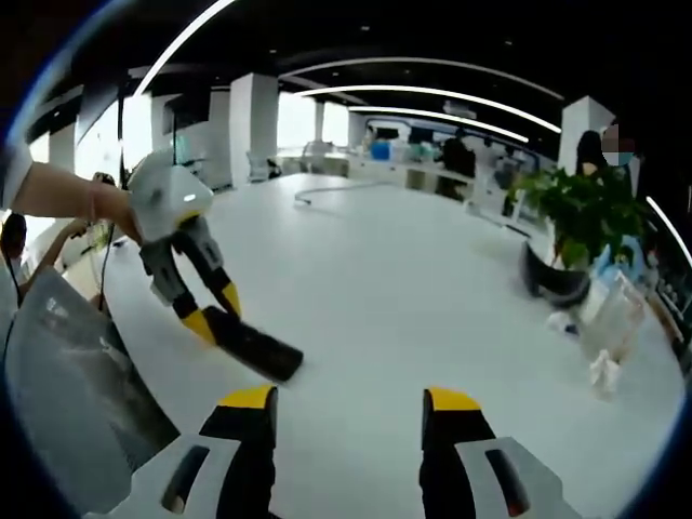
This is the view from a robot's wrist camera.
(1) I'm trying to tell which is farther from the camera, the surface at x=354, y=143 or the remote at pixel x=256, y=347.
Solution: surface at x=354, y=143
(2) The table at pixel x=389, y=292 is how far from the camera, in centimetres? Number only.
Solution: 33.9
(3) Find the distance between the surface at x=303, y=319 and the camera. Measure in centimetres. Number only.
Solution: 28.3
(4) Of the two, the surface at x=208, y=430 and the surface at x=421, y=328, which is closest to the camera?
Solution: surface at x=208, y=430
